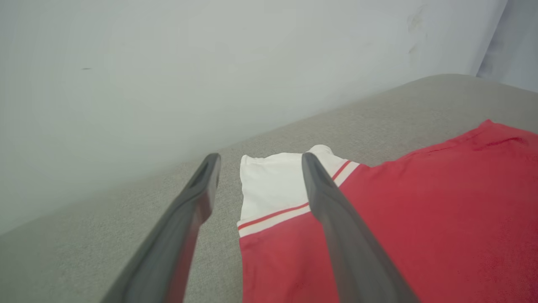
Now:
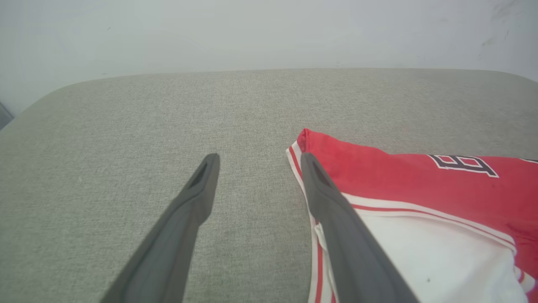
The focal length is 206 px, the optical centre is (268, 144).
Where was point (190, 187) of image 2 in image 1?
on the gripper
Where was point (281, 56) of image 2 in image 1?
[223, 129]
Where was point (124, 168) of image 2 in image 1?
out of view
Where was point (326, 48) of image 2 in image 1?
[266, 107]
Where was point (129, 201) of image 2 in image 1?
out of view
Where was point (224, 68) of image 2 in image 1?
[165, 159]
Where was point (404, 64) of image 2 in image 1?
[346, 96]
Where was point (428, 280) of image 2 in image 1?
out of view
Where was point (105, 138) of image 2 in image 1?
out of view
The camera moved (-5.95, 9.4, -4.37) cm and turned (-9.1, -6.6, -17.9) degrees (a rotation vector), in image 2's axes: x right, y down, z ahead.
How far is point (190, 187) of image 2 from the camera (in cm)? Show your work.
Same point in image 1: it moves with the camera, so can't triangulate
Depth by eye ≈ 8.1 cm
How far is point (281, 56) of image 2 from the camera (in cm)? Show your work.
Same point in image 1: (223, 129)
Lens distortion: small
Without the rotation = (223, 129) rotated by (9.1, 6.6, 17.9) degrees = (258, 87)
Disparity in y = 87 − 56 = 31 px
Pixels from centre = 87 − 144 = -57 px
Depth = (focal length × move down − pixels from centre × move ahead) ÷ disparity = (206 × 9.4 − (-57) × (-4.37)) ÷ 31 = (1936.4 − 249.09) ÷ 31 = 1687.31 ÷ 31 = 54.4 cm
